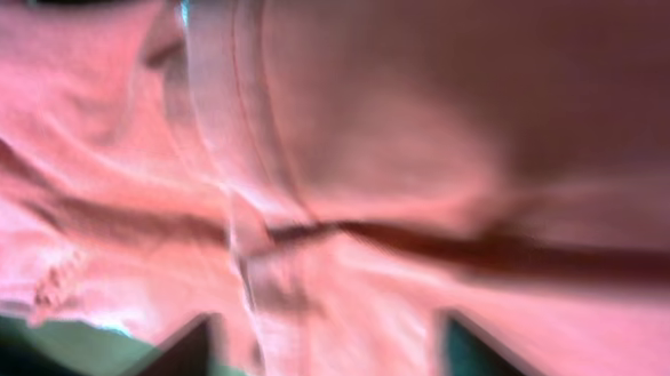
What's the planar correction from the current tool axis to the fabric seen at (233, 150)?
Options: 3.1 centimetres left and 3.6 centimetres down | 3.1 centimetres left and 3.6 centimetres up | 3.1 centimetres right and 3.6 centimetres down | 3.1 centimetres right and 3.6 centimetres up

3.1 centimetres left and 3.6 centimetres up

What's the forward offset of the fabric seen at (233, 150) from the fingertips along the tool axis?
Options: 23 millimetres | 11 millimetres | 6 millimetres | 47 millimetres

47 millimetres

